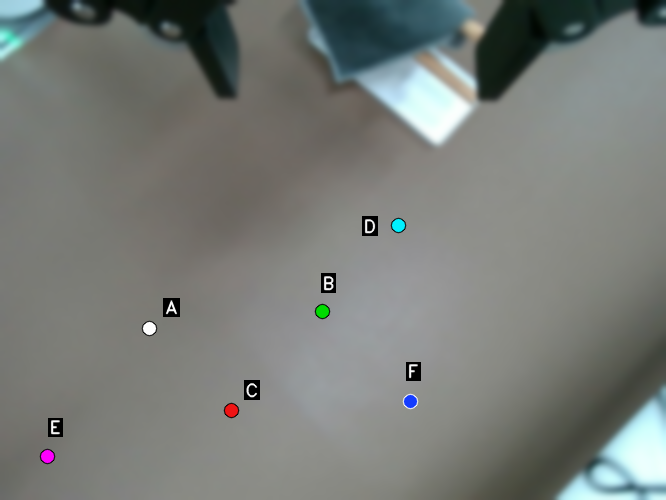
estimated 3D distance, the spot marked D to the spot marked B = 145mm.
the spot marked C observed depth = 497mm.
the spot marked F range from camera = 502mm.
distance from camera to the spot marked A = 506mm.
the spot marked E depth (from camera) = 492mm.
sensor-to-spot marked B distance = 507mm.
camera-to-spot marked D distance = 510mm.
